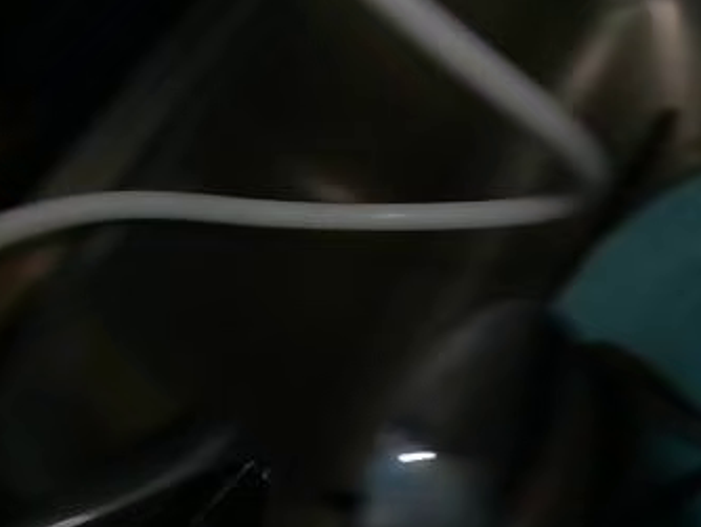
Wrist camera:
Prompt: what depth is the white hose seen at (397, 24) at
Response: ~234 mm

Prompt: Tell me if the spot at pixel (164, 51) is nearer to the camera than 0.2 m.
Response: nope

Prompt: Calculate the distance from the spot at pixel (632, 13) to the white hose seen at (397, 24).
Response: ~307 mm

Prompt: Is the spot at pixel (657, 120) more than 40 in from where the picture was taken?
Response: nope

